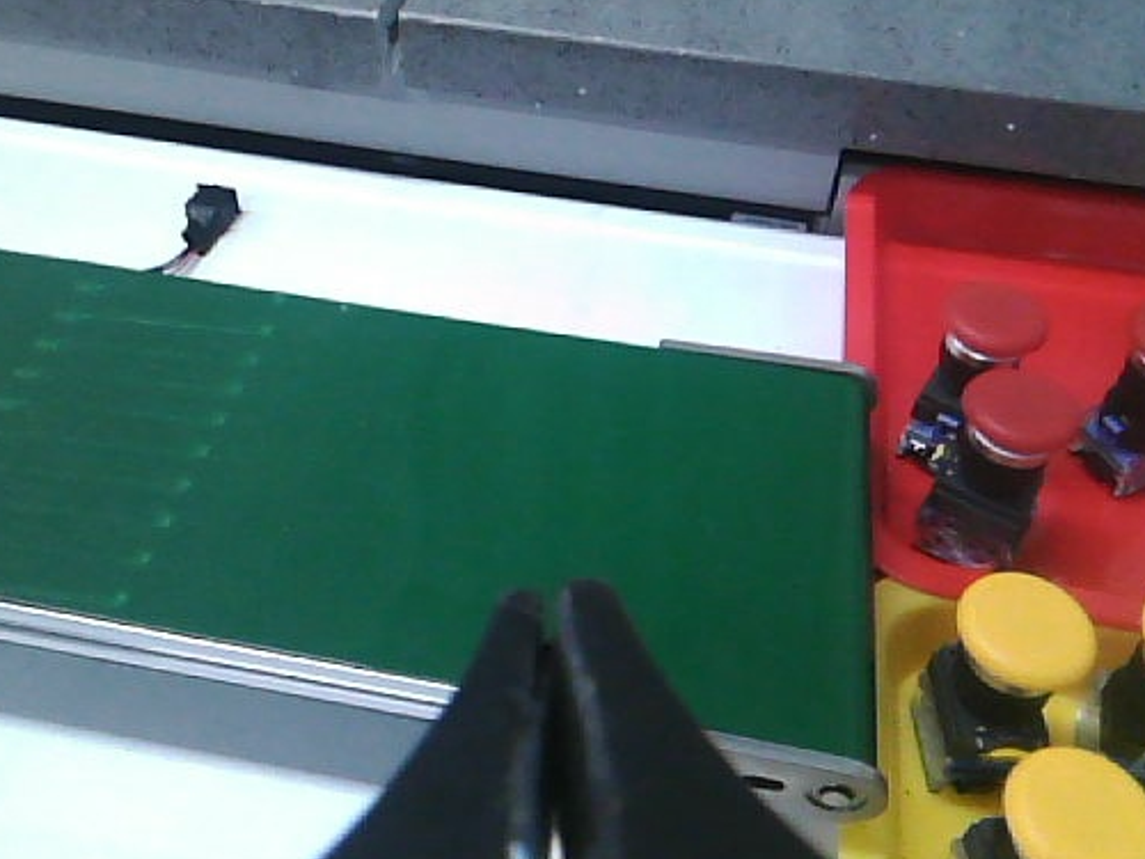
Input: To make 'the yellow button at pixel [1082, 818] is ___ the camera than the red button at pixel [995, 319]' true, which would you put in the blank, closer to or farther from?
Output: closer to
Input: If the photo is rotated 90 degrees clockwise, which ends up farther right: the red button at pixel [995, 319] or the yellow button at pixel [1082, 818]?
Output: the red button
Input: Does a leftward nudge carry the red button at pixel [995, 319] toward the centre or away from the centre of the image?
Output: toward the centre
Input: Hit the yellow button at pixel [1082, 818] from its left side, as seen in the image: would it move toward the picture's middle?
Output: no
